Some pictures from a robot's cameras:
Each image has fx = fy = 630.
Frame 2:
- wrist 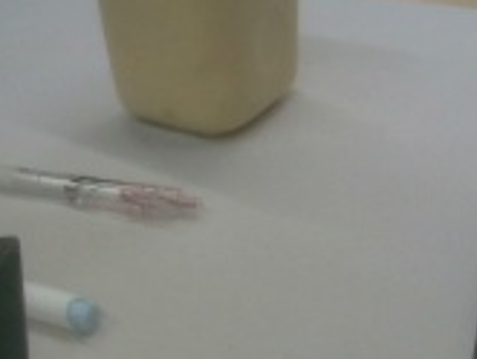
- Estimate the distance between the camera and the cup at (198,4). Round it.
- Estimated at 11 inches.
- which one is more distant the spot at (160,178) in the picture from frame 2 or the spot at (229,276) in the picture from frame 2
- I think the spot at (160,178) in the picture from frame 2.
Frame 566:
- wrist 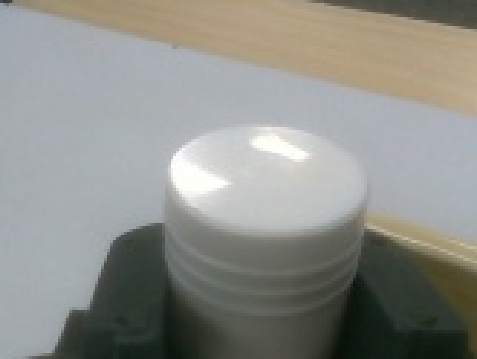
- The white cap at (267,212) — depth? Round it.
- Roughly 3 inches from the viewpoint.
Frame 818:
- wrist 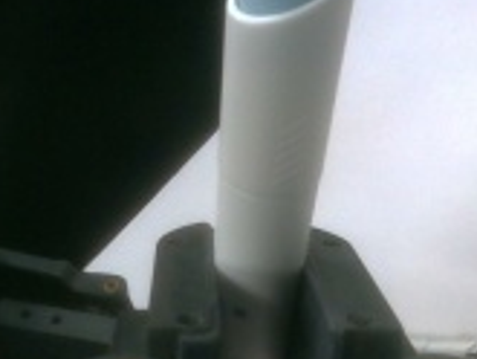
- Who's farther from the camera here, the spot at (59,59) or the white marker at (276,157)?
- That's the spot at (59,59).
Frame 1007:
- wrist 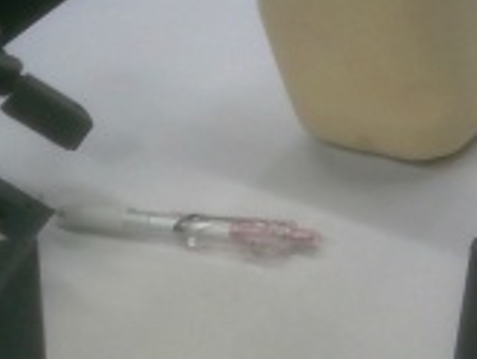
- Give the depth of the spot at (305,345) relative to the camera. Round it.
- About 8 inches from the camera.
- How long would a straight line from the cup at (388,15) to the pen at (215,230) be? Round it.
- The distance is about 4 inches.
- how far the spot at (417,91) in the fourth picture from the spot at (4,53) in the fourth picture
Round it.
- My estimate is 7 inches.
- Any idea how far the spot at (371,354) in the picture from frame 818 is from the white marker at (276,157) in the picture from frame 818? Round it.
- Looks like 1 inch.
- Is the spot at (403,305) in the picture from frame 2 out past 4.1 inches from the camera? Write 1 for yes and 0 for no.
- 1
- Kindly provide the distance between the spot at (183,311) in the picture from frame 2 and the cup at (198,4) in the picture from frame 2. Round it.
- Best guess: 5 inches.
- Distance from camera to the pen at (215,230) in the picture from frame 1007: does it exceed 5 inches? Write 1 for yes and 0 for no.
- 1
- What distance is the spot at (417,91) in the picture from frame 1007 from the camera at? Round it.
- The camera is 9 inches from the spot at (417,91) in the picture from frame 1007.
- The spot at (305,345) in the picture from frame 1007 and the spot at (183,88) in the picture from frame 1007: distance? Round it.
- 8 inches
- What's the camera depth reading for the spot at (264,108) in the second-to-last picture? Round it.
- 3 inches, roughly.
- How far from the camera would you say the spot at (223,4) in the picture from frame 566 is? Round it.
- Depth: 18 inches.
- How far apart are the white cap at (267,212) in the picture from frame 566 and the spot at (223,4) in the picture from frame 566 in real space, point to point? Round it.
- I'd say 15 inches.
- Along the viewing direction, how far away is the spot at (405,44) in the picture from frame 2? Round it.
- The spot at (405,44) in the picture from frame 2 sits about 17 inches away.
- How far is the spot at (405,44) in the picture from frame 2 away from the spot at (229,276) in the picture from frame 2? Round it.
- It's about 10 inches.
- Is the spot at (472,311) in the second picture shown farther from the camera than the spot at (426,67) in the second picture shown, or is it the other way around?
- Farther: the spot at (426,67) in the second picture shown
